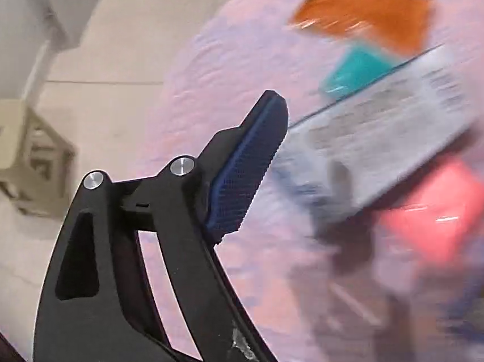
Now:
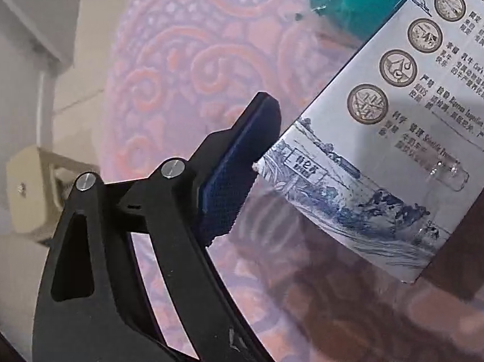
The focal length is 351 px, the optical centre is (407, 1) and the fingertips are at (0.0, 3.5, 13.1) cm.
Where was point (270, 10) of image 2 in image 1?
[295, 82]
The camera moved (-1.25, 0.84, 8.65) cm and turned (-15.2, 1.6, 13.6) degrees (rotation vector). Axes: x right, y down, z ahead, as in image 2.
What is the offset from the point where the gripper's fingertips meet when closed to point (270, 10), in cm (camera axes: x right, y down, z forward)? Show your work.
In image 1: (295, 82)
Lens distortion: small
Without the rotation = (295, 82) rotated by (15.2, -1.6, -13.6) degrees = (299, 13)
Parallax in x = 299 − 270 = 29 px
Pixels from centre = 299 − 407 = -108 px
Depth = (focal length × move right − pixels from centre × move ahead) / parallax = (351 × (-1.25) − (-108) × 8.65) / 29 = (-438.75 − (-934.2)) / 29 = 495.45 / 29 = 17.1 cm
Right of the camera ≈ -7.1 cm
Down from the camera ≈ 0.5 cm
Offset = (right, down, depth) − fingertips = (-7.1, 0.5, 17.1) − (0.0, 3.5, 13.1) = (-7.1, -3.0, 4.0) cm
Would closing now pinch that exact spot? no
